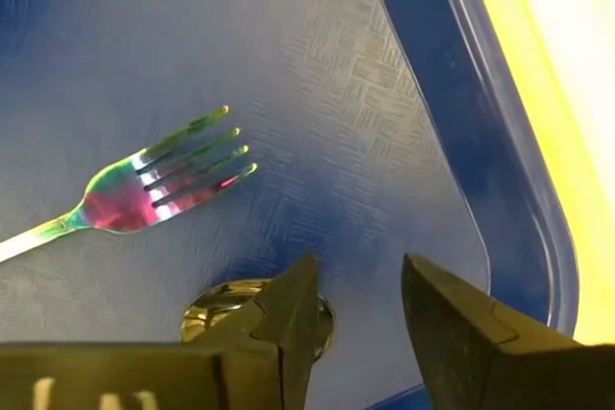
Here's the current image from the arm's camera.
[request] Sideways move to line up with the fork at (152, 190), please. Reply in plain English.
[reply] Maybe 7.3 centimeters to the left.
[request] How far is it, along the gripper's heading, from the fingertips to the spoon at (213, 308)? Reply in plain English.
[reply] Estimated 1.8 centimeters.
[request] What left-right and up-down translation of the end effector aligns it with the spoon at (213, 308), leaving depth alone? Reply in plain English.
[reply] 5.1 centimeters to the left and 2.7 centimeters down, roughly.
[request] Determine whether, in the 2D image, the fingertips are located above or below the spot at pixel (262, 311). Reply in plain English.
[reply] The fingertips appear above the spot at pixel (262, 311) in the 2D image.
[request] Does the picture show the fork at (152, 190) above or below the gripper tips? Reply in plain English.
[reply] The fork at (152, 190) appears above the gripper tips in the picture.
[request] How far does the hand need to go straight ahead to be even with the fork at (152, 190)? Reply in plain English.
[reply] The fork at (152, 190): 3.2 centimeters.
